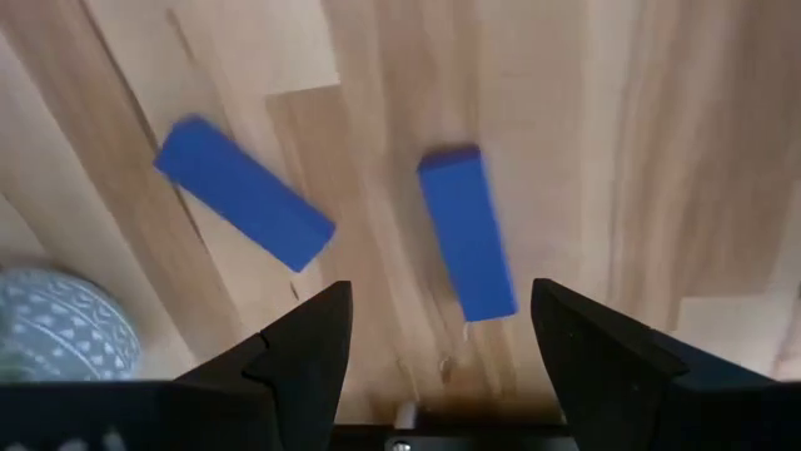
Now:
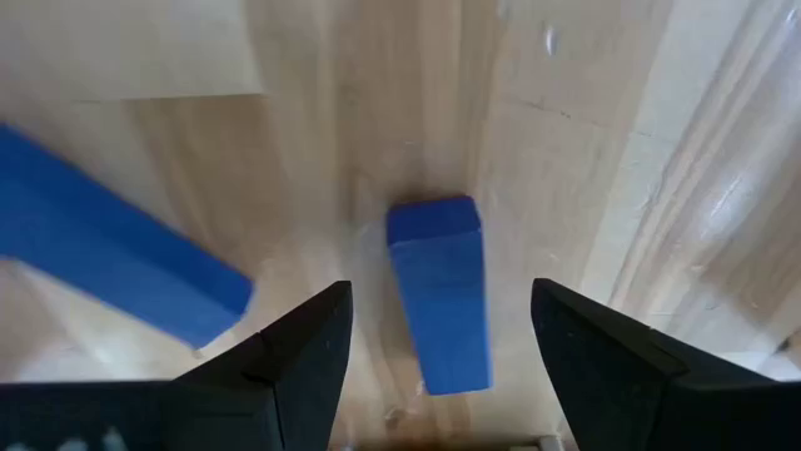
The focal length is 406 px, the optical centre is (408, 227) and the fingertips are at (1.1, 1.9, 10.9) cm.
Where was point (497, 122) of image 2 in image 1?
[486, 92]
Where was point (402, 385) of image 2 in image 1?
[451, 331]
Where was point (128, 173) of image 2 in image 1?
[262, 143]
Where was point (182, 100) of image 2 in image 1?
[296, 93]
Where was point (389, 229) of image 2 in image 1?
[422, 175]
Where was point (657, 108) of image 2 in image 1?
[600, 68]
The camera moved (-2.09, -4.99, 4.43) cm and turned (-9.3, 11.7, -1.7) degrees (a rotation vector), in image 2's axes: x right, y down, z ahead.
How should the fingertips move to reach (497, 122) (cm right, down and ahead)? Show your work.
Same point in image 1: (486, 92)
Lens distortion: small
With the camera's turn undone = (486, 92) rotated by (9.3, -11.7, 1.7) degrees = (410, 19)
Disparity in y = 19 − 122 = -103 px
Pixels from centre = 19 − 227 = -208 px
Depth = (focal length × move down − pixels from centre × move ahead) / disparity = (406 × (-4.99) − (-208) × 4.43) / (-103) = (-2025.94 − (-921.44)) / (-103) = -1104.5 / (-103) = 10.7 cm
Right of the camera = (x − centre x) × depth / focal length = (497 − 408) × 10.7 / 406 = 2.3 cm
Down from the camera = (y − centre y) × depth / focal length = (122 − 227) × 10.7 / 406 = -2.8 cm
From the fingertips = (right, down, depth) − fingertips = (2.3, -2.8, 10.7) − (1.1, 1.9, 10.9) = (1.2, -4.7, -0.2) cm
Between the fingers? no
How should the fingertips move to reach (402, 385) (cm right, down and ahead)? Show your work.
Same point in image 1: (451, 331)
Lens distortion: small
With the camera's turn undone = (451, 331) rotated by (9.3, -11.7, 1.7) degrees = (366, 263)
Disparity in y = 263 − 385 = -122 px
Pixels from centre = 263 − 227 = 36 px
Depth = (focal length × move down − pixels from centre × move ahead) / disparity = (406 × (-4.99) − 36 × 4.43) / (-122) = (-2025.94 − 159.48) / (-122) = -2185.42 / (-122) = 17.9 cm
Right of the camera = (x − centre x) × depth / focal length = (402 − 408) × 17.9 / 406 = -0.3 cm
Down from the camera = (y − centre y) × depth / focal length = (385 − 227) × 17.9 / 406 = 7.0 cm
From the fingertips = (right, down, depth) − fingertips = (-0.3, 7.0, 17.9) − (1.1, 1.9, 10.9) = (-1.4, 5.1, 7.0) cm
Between the fingers? no
